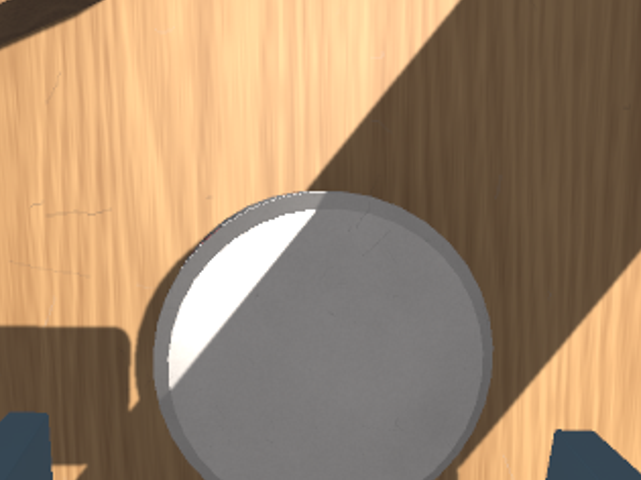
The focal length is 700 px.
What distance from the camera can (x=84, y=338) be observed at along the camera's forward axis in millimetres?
196

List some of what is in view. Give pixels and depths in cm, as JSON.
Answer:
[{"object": "can", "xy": [322, 356], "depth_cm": 17.0}]

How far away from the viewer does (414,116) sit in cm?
20.4

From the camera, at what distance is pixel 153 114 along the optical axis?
0.194 metres

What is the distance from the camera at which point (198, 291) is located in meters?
0.164

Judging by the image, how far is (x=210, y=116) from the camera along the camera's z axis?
19.6 cm

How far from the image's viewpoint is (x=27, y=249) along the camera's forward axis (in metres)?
0.192
